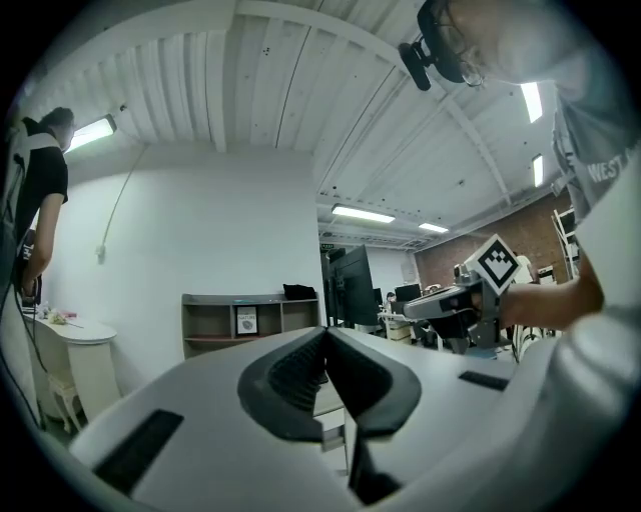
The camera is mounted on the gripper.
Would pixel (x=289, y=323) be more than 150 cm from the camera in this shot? no
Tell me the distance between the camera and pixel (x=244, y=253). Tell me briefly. Measured from the camera, pixel (x=244, y=253) is 102.0 cm away.
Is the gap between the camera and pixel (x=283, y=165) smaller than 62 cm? no
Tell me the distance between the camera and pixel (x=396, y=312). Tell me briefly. The depth at pixel (x=396, y=312) is 266.9 cm.
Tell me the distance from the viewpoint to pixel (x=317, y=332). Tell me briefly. The z-distance from the camera to pixel (x=317, y=332) is 10.1 cm.
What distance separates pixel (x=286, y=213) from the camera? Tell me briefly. Pixel (x=286, y=213) lies at roughly 123.7 cm from the camera.
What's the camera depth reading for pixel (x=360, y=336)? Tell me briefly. Pixel (x=360, y=336) appears at a camera distance of 9.6 cm.
